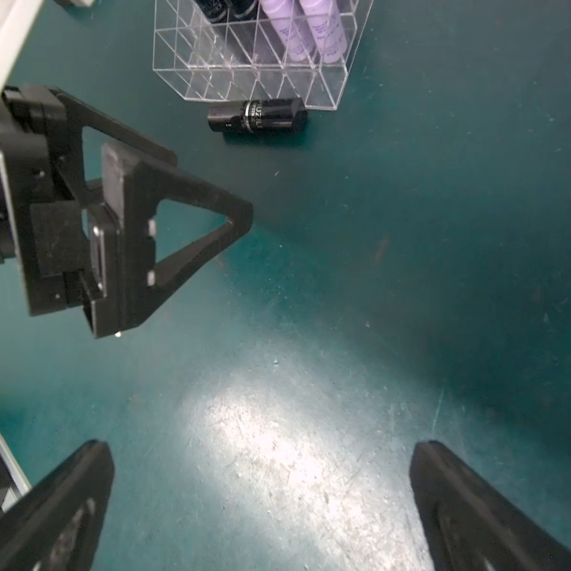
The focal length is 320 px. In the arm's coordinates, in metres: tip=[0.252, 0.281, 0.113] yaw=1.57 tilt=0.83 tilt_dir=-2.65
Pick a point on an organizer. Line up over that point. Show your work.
Organizer: pixel (288, 54)
Where the gripper would land: (340, 415)
Offset right in the image ≈ -0.019 m
Offset up in the image ≈ 0.233 m
Image right, in the arm's axes = (cos(yaw), sin(yaw)) = (cos(1.57), sin(1.57)) = (0.001, 1.000)
Image up, in the arm's axes = (-sin(yaw), cos(yaw)) = (-1.000, 0.001)
Move = offset right * image right + offset up * image up = -0.019 * (0.001, 1.000) + 0.233 * (-1.000, 0.001) = (-0.233, -0.019) m
Target = tip + move = (0.252, 0.281) + (-0.233, -0.019) = (0.019, 0.262) m
Distance to move = sqrt((-0.233)^2 + (-0.019)^2) = 0.234 m
Already lined up (within 0.02 m)? 0.234 >= 0.02, so no
